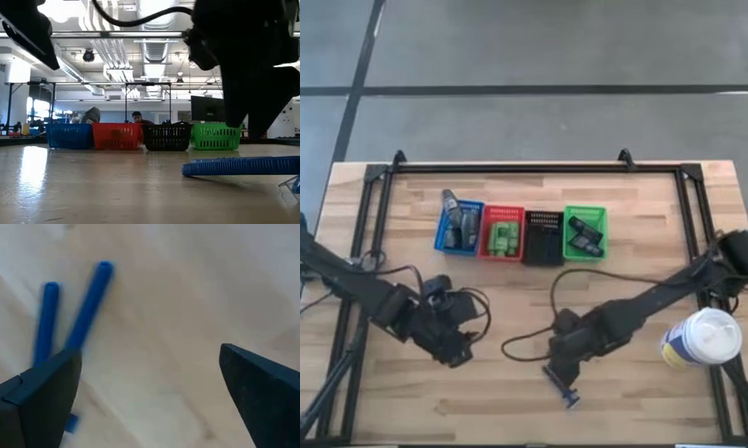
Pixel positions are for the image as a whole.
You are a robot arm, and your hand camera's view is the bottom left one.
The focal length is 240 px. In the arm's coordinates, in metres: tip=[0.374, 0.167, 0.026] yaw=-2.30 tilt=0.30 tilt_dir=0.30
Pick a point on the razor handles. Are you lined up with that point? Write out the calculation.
Razor handles: at (90, 305)
Where the gripper would land: (165, 340)
Gap right in the image ~ -0.043 m
Gap up in the image ~ 0.020 m
Image right, in the arm's axes = (cos(yaw), sin(yaw)) = (cos(-2.30), sin(-2.30)) = (-0.666, -0.746)
Image up, in the arm's axes = (-sin(yaw), cos(yaw)) = (0.746, -0.666)
Move = gap right * image right + gap up * image up = -0.043 * (-0.666, -0.746) + 0.020 * (0.746, -0.666) = (0.044, 0.019) m
New position = tip + move = (0.374, 0.167) + (0.044, 0.019) = (0.418, 0.186) m
Distance to move = sqrt(0.044**2 + 0.019**2) = 0.048 m
Lined up (within 0.02 m)? 0.048 >= 0.02, so no
